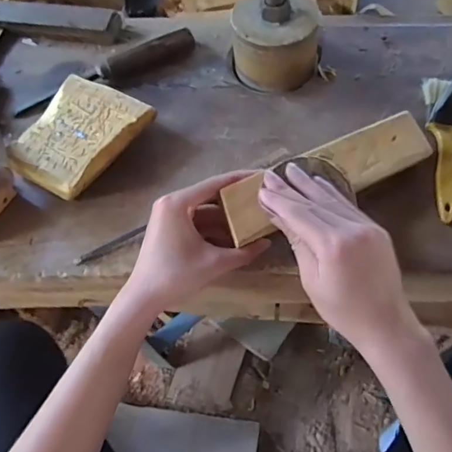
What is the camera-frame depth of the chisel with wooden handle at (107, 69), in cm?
56.8
